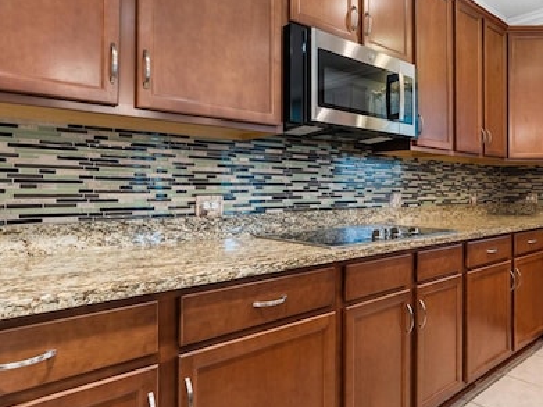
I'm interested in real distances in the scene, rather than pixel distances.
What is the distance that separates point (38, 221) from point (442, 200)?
248 centimetres

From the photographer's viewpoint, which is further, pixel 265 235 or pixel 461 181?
pixel 461 181

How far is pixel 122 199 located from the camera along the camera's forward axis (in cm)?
166

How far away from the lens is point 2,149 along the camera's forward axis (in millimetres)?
1457

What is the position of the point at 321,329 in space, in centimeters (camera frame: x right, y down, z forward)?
(18, 42, 145)

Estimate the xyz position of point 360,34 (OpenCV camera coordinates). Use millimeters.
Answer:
(429, -815, 1954)

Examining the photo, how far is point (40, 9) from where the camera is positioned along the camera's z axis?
1.21 meters

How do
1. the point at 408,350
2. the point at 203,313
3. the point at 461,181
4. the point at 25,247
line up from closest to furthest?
the point at 203,313, the point at 25,247, the point at 408,350, the point at 461,181

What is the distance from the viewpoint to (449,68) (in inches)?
97.0

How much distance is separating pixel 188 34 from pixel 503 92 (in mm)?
2458

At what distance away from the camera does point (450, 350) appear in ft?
6.44

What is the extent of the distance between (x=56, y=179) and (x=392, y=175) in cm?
186

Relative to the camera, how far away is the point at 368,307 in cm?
159

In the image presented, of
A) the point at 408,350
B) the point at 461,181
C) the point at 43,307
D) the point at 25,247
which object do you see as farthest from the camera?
the point at 461,181

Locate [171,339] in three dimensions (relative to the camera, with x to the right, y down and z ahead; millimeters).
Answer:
(-247, 345, 1158)

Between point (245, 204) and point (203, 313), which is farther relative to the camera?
point (245, 204)

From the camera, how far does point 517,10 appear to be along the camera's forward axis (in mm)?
3111

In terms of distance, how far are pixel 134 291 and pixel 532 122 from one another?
2.99 meters

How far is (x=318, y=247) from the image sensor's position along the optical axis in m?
1.52

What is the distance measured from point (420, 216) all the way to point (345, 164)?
0.77 m

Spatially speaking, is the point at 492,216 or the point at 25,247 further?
the point at 492,216

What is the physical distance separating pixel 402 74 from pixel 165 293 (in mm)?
1552

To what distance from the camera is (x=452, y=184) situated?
3.06 metres
